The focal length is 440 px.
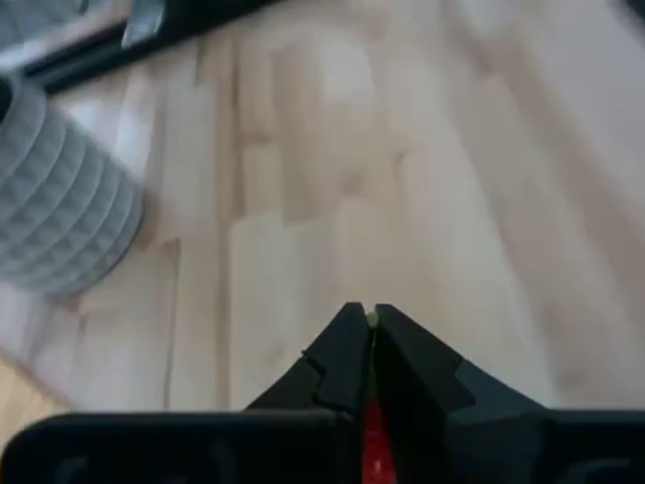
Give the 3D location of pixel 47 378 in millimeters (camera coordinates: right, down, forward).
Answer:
(-199, 99, 315)

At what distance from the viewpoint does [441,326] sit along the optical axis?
242 mm

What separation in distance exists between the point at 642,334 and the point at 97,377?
1.081ft

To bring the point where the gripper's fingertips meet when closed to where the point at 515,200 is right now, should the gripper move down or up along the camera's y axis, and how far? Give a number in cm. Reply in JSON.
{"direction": "up", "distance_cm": 4.5}

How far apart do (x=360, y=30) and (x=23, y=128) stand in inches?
11.28

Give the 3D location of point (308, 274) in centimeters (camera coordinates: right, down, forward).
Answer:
(-0.9, 2.2, 28.7)

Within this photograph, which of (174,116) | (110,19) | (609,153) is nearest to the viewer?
(609,153)

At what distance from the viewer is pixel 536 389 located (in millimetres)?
211

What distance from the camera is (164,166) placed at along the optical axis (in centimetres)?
39.5

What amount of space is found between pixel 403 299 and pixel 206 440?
23.0cm

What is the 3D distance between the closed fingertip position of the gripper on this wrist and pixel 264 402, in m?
0.053

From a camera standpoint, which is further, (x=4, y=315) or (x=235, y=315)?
(x=4, y=315)

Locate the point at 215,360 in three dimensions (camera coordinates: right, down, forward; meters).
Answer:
(-0.068, 0.076, 0.277)

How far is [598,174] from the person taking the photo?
0.841 feet

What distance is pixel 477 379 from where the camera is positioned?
66 millimetres

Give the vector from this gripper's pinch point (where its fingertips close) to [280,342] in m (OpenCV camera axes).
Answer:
(-0.038, 0.042, 0.160)

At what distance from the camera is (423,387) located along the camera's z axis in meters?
0.064

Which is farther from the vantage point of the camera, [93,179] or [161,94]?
[161,94]

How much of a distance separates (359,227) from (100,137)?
0.320m

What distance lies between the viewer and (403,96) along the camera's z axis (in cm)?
34.2

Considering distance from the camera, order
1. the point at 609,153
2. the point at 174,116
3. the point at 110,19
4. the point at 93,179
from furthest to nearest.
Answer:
the point at 110,19 → the point at 174,116 → the point at 93,179 → the point at 609,153

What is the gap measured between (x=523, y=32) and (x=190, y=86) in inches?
12.30

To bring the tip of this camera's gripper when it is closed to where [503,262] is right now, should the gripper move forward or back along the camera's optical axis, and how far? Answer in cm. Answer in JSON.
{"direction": "forward", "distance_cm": 13.9}

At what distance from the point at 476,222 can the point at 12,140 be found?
289 mm

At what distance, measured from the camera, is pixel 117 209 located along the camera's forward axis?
34.1cm

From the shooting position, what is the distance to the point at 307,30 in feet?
1.416

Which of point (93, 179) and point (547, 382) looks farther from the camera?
point (93, 179)
